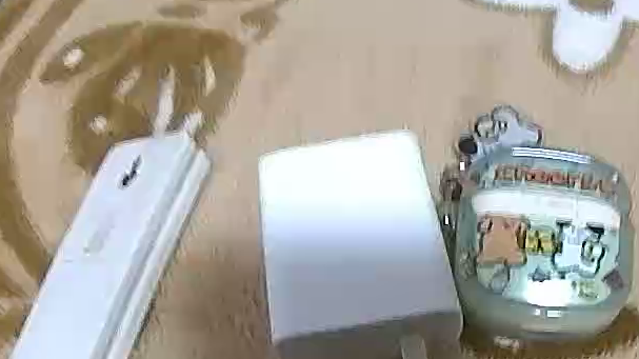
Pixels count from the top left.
Suppose the white bar leans over sideways onto the white charger. Which side of the white bar should be propped, left or right, camera's view?
Answer:
right
Keeping the white bar visible while masking the white charger, from which side of the image should a card slide in: left or right?
Answer:
right
If this photo were mirrored left to right, would the cartoon-printed case at 542,248 end up on the right half?
Answer:
no
With 12 o'clock as straight ahead, which is closer to the direction of the cartoon-printed case at 542,248 for a viewer in front of the camera looking back at it: 3 o'clock or 9 o'clock?
Answer:
9 o'clock
